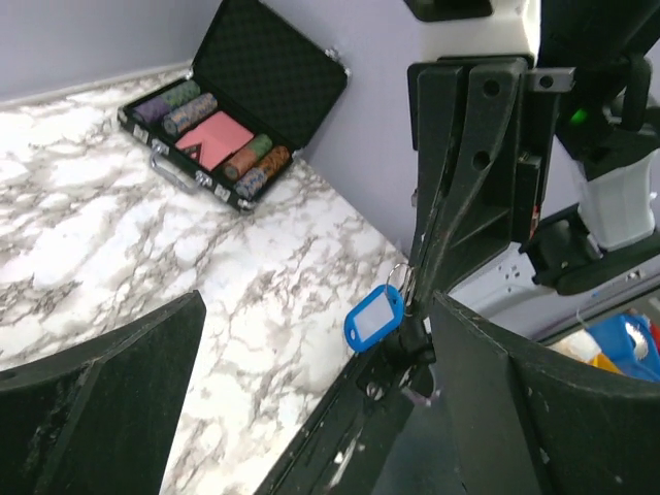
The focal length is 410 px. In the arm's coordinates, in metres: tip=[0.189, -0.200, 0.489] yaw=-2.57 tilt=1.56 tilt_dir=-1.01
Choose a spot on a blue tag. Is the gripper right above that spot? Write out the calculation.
Blue tag: pixel (376, 315)
Spot straight below the gripper: (136, 492)
Gap right in the picture: about 0.045 m
Gap up in the picture: about 0.021 m
Picture right, in the arm's axes = (cos(yaw), sin(yaw)) = (cos(-2.57), sin(-2.57)) = (-0.841, -0.541)
Picture up, in the arm's axes = (-sin(yaw), cos(yaw)) = (0.541, -0.841)
Move = gap right * picture right + gap up * picture up = 0.045 * (-0.841, -0.541) + 0.021 * (0.541, -0.841) = (-0.026, -0.042) m
Goal = tip + move = (0.189, -0.200) + (-0.026, -0.042) = (0.163, -0.242) m
Length of the move = sqrt((-0.026)^2 + (-0.042)^2) = 0.049 m
Lined up (within 0.02 m)? 0.049 >= 0.02, so no
